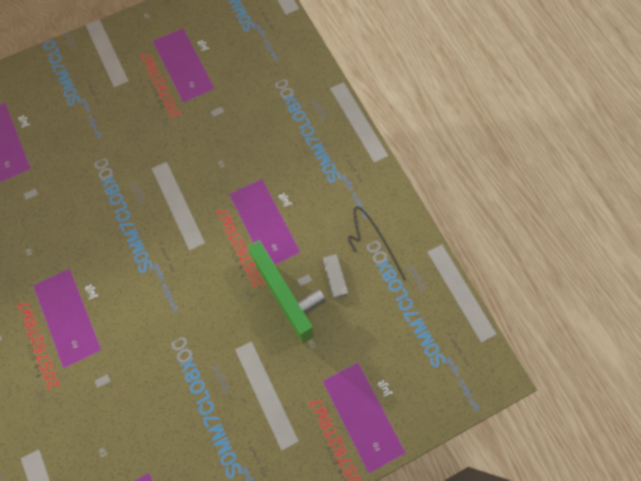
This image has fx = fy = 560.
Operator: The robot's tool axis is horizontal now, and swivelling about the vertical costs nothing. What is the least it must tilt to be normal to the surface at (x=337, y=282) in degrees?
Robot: 89 degrees
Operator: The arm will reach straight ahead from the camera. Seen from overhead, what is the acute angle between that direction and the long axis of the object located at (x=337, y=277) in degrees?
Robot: 15 degrees
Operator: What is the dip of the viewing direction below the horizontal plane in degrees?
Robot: 72 degrees
